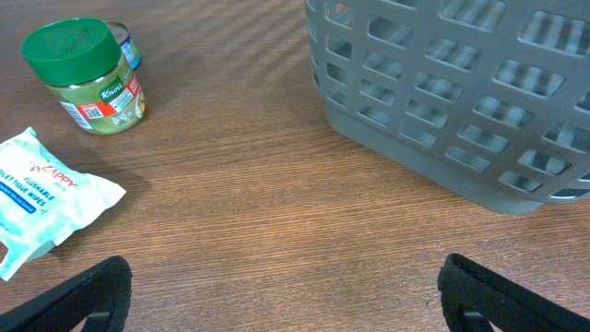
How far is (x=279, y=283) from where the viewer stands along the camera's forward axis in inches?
7.97

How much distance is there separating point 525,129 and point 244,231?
188 mm

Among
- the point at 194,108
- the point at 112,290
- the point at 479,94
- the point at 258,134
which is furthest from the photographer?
the point at 194,108

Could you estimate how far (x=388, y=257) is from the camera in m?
0.211

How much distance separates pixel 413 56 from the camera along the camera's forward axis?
164 mm

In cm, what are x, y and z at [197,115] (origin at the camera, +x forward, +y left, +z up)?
(30.2, 9.9, 5.1)

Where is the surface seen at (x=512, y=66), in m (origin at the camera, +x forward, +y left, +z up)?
(0.295, -0.215, 0.099)

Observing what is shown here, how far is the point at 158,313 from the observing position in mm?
193

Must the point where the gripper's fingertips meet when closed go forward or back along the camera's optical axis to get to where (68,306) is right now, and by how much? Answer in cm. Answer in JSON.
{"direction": "back", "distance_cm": 3.2}

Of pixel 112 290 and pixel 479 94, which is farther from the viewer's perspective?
pixel 479 94

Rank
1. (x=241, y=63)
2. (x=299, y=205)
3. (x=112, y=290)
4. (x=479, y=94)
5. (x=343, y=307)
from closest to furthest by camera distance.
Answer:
1. (x=112, y=290)
2. (x=479, y=94)
3. (x=343, y=307)
4. (x=299, y=205)
5. (x=241, y=63)

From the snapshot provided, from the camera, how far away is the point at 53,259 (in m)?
0.215

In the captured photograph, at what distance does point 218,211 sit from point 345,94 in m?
0.134

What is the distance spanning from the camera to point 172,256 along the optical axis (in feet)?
0.704

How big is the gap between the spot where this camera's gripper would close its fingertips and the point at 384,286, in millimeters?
129

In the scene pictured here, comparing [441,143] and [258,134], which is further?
[258,134]

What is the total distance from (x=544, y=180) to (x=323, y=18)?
6.55 inches

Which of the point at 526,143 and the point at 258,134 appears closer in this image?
the point at 526,143

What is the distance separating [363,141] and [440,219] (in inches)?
3.46

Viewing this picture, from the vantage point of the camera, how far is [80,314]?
65mm

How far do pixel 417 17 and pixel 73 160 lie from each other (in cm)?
29.9

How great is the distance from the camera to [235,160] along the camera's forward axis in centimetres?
26.7

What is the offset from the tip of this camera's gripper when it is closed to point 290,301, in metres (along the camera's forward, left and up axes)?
(0.100, 0.002, -0.055)

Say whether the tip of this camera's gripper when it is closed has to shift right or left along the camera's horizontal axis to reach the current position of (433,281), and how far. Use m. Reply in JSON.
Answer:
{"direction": "right", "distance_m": 0.041}

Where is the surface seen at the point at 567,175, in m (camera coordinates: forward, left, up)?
(0.166, -0.152, -0.005)

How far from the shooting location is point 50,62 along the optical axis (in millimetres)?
224

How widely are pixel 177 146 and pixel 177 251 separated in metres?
0.104
